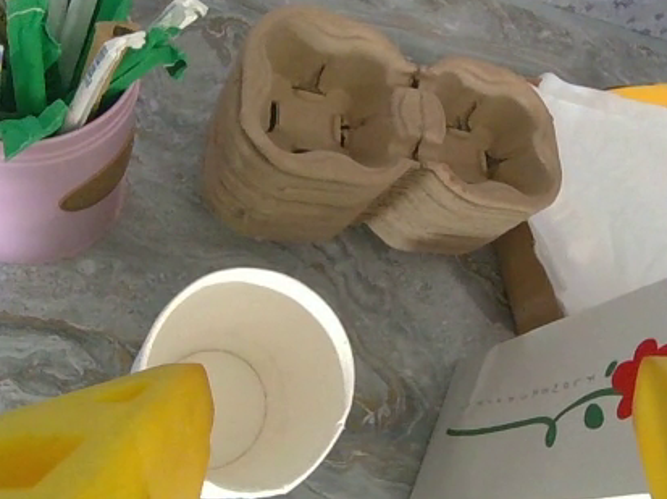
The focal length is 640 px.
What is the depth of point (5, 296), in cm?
36.9
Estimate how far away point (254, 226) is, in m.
0.390
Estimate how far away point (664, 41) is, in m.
0.796
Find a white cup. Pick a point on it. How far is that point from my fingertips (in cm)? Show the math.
Where the fingertips would meet: at (420, 396), depth: about 9.3 cm
White cup: at (246, 380), depth: about 35.2 cm
Forward = object depth - fingertip depth = 35.2 - 9.3 = 25.9 cm
Right of the fingertips: about -9.3 cm
Down from the fingertips: about 8.9 cm
Total distance = sqrt(forward^2 + right^2 + down^2) = sqrt(25.9^2 + (-9.3)^2 + 8.9^2) = 28.9 cm
